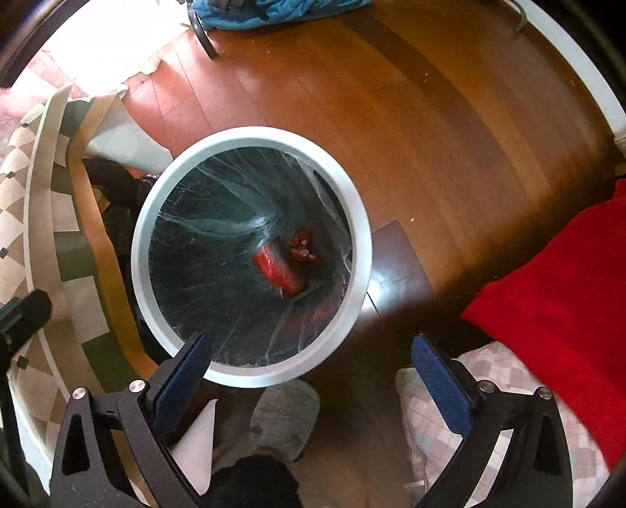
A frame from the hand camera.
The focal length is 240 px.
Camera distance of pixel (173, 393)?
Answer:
6.7 cm
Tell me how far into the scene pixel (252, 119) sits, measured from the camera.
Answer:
47.5 cm
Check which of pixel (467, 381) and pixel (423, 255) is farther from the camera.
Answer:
pixel (423, 255)
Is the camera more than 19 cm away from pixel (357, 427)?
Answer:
yes
